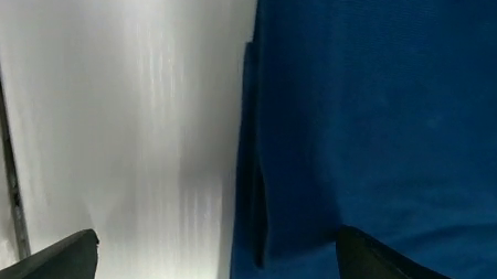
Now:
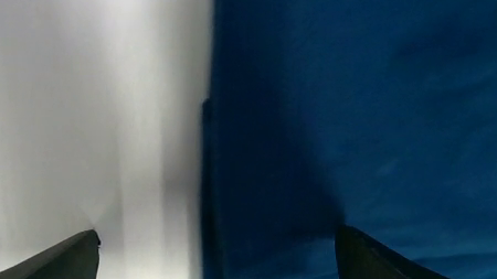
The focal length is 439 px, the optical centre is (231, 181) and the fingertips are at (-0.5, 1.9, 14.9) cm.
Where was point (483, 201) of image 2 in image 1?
out of view
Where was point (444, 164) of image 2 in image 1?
[493, 121]
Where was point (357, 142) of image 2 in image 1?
[404, 92]
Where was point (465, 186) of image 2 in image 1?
out of view
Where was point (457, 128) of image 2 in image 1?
out of view
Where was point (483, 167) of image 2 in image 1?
out of view
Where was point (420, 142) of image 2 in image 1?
[470, 96]
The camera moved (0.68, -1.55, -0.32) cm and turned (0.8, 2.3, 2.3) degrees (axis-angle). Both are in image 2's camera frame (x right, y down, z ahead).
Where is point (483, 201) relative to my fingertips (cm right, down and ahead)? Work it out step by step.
In image 1: out of view, so can't triangulate
Depth by eye: about 16.2 cm
Right of the camera = (x - centre x) * depth / focal length = (483 - 231) * 16.2 / 439 = 9.3 cm
Down from the camera = (y - centre y) * depth / focal length = (201 - 181) * 16.2 / 439 = 0.7 cm
From the fingertips = (right, down, depth) - fingertips = (9.3, 0.7, 16.2) - (-0.5, 1.9, 14.9) = (9.8, -1.2, 1.3) cm
If I closed now, would that point be between the fingertips? no
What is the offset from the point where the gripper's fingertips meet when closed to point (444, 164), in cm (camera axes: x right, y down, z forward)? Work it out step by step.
In image 1: (493, 121)
Lens distortion: small
Without the rotation = (493, 121) rotated by (-0.8, -2.3, -2.3) degrees = (467, 119)
Disparity in y = 119 - 164 = -45 px
Pixels from centre = 119 - 181 = -62 px
Depth = (focal length * move down - pixels from centre * move ahead) / disparity = (439 * (-1.55) - (-62) * (-0.32)) / (-45) = (-680.45 - 19.84) / (-45) = -700.29 / (-45) = 15.6 cm
Right of the camera = (x - centre x) * depth / focal length = (444 - 231) * 15.6 / 439 = 7.6 cm
Down from the camera = (y - centre y) * depth / focal length = (164 - 181) * 15.6 / 439 = -0.6 cm
From the fingertips = (right, down, depth) - fingertips = (7.6, -0.6, 15.6) - (-0.5, 1.9, 14.9) = (8.1, -2.5, 0.7) cm
If I closed now, would that point be between the fingertips? no
